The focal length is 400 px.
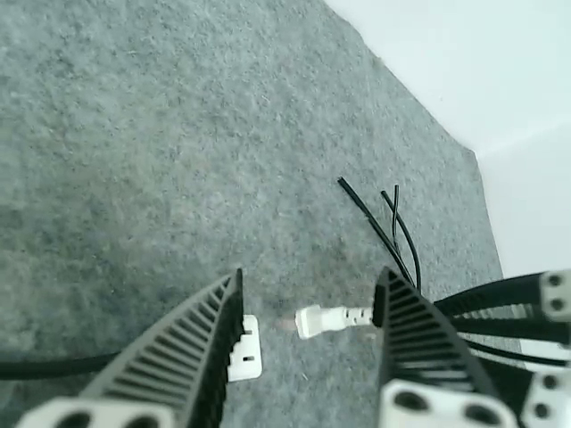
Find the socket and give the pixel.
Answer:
[242, 349]

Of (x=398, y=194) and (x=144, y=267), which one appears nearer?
(x=144, y=267)

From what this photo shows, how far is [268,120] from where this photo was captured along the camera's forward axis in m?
0.302

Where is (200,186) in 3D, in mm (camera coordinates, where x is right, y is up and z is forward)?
(-48, 16, 231)

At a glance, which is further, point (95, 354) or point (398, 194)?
point (398, 194)

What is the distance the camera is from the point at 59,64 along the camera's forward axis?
7.47 inches

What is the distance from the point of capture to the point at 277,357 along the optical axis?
23.5 cm

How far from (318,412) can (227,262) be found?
0.357 ft

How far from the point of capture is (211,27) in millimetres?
285

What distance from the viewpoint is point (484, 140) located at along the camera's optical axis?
713mm

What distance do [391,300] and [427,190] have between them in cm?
44.0

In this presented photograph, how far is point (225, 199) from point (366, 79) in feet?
1.009

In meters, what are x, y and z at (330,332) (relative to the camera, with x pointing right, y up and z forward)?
(0.033, -0.081, 0.279)

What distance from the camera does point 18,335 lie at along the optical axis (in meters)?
0.145

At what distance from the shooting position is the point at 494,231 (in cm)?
68.7

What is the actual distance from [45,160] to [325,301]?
0.630 ft

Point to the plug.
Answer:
(329, 318)

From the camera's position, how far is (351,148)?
1.281 feet

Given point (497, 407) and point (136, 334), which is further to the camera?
point (136, 334)
